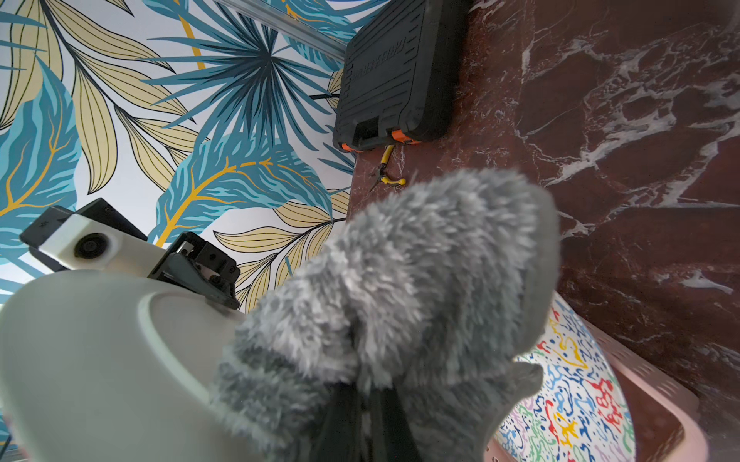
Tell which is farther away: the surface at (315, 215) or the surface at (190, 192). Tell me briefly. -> That would be the surface at (315, 215).
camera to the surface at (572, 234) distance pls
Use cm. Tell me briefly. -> Around 29.5 centimetres.
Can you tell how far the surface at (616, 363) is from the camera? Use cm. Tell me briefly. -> 19.3 centimetres or so.
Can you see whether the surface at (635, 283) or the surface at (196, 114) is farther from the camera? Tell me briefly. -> Probably the surface at (196, 114).
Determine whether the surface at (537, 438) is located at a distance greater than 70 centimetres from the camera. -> nope
